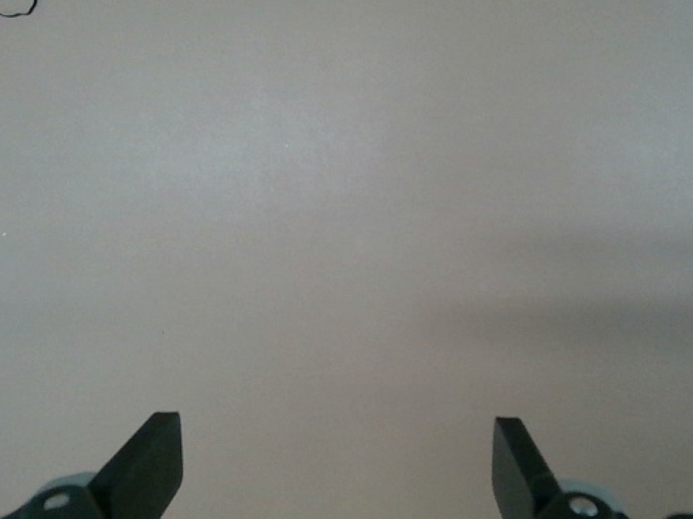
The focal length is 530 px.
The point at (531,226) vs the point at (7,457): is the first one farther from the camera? no
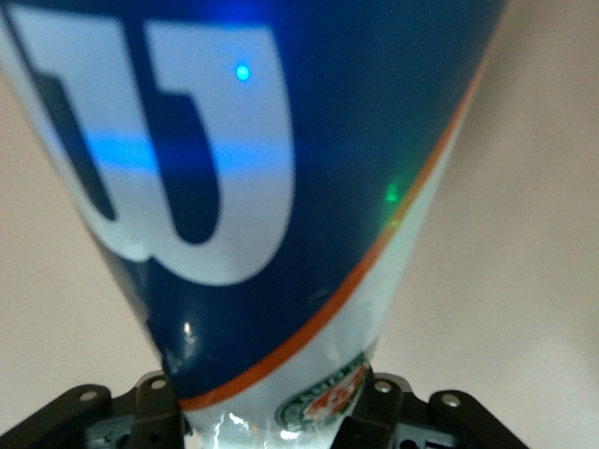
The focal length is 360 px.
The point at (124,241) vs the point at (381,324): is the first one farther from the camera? no
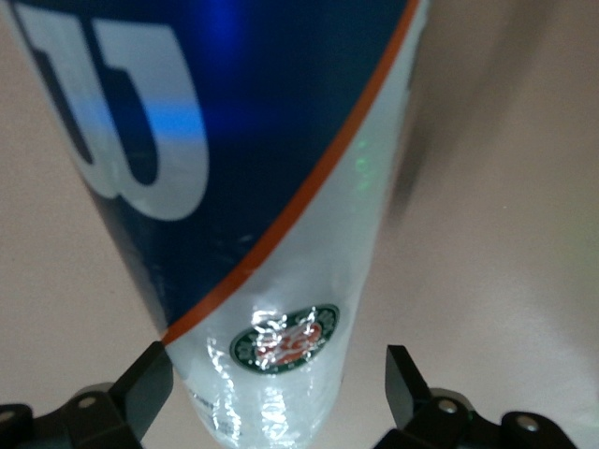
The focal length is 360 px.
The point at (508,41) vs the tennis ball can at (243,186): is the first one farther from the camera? yes
